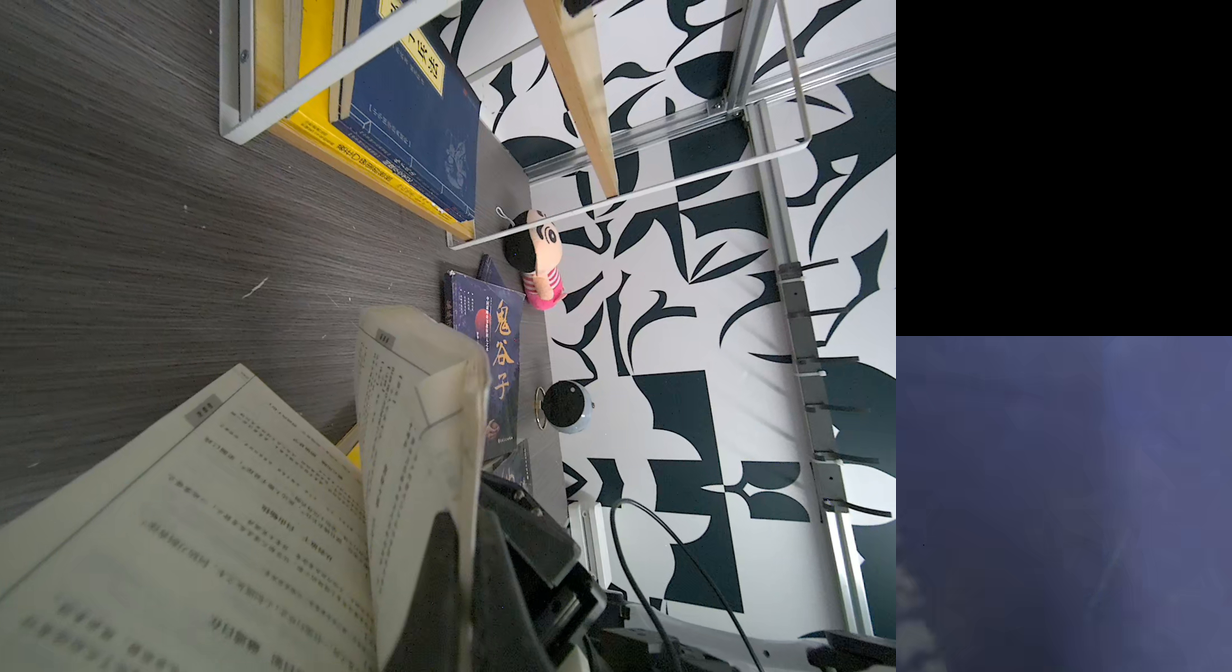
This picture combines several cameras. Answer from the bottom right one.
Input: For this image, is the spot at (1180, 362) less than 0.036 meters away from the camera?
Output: Nope.
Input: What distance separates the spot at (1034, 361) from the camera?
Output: Approximately 0.047 meters.
